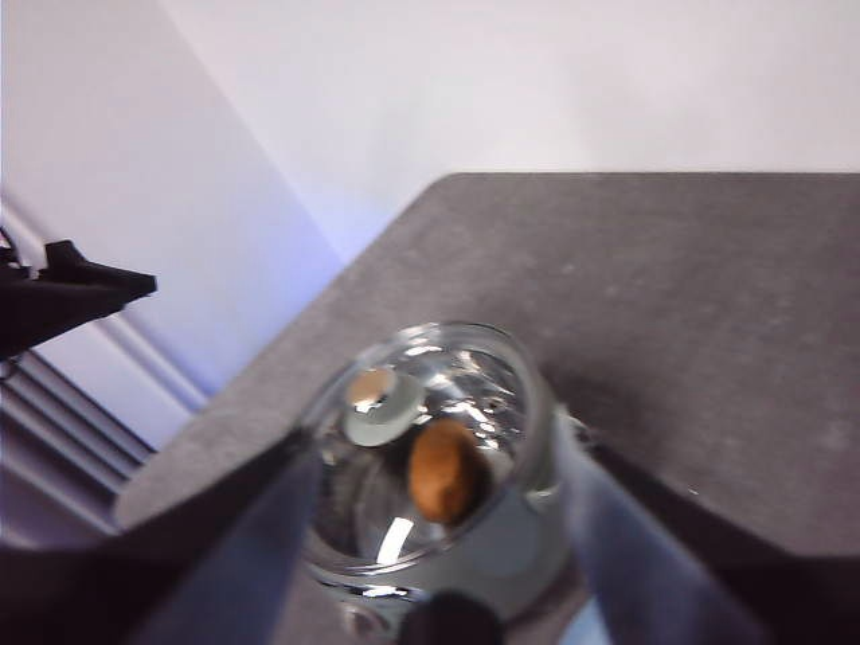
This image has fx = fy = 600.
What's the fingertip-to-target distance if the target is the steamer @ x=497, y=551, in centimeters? ~32.2 cm
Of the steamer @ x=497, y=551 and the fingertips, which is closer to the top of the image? the fingertips
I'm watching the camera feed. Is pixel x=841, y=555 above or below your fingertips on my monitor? below
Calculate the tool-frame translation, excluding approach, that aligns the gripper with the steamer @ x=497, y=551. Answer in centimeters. right by 4.0 cm, down by 23.1 cm
